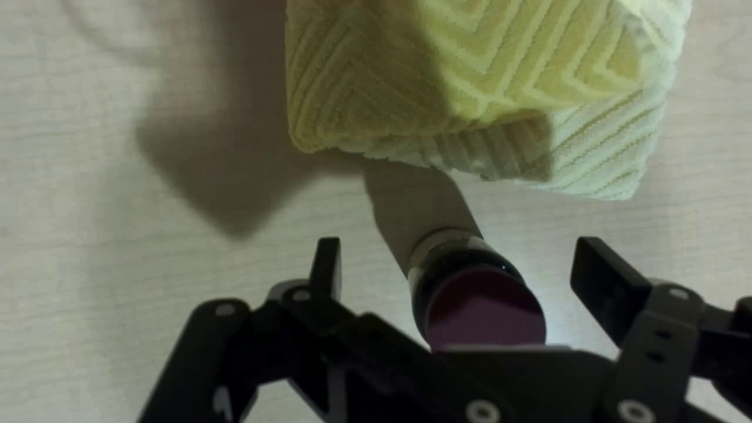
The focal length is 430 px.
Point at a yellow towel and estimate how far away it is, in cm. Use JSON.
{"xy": [494, 89], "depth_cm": 17.4}
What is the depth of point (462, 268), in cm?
15.3
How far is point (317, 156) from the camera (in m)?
0.23
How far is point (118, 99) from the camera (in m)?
0.23
